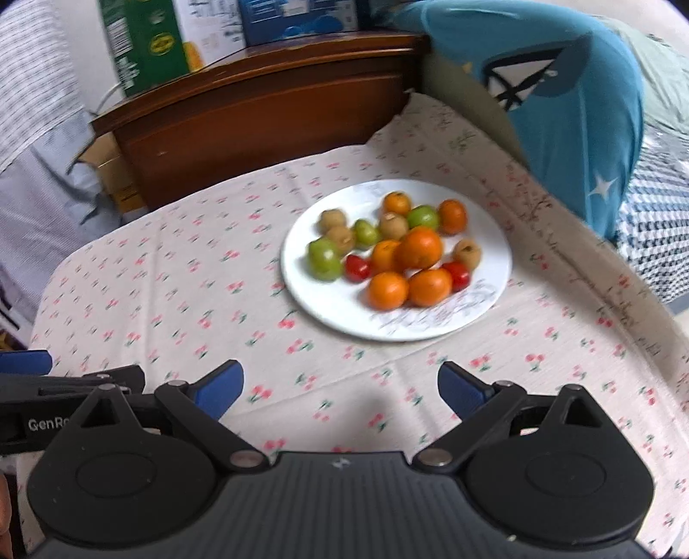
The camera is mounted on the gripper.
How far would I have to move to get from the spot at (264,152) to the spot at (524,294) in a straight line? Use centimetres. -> 39.1 cm.
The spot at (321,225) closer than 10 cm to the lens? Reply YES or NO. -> NO.
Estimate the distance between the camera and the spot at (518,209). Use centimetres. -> 25.6 cm.
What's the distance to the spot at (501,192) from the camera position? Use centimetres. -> 27.4 cm.
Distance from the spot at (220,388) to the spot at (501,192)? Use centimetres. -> 28.9 cm.
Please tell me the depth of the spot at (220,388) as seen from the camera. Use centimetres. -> 11.2 cm.
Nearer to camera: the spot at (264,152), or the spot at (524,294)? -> The spot at (524,294).
